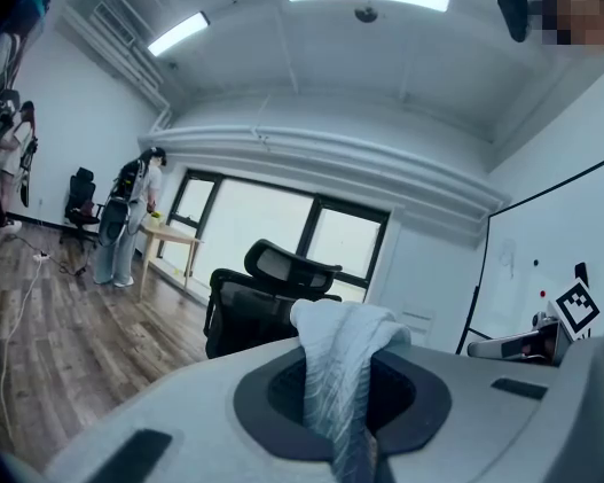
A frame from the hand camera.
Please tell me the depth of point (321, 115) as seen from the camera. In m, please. 1.888 metres from the camera.
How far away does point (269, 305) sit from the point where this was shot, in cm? Its depth is about 61.7 centimetres.
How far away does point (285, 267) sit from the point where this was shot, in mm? It's 553 millimetres away.
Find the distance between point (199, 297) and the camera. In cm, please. About 207.1 centimetres.
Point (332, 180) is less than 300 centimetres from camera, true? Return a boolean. True
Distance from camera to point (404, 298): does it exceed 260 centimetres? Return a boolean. False
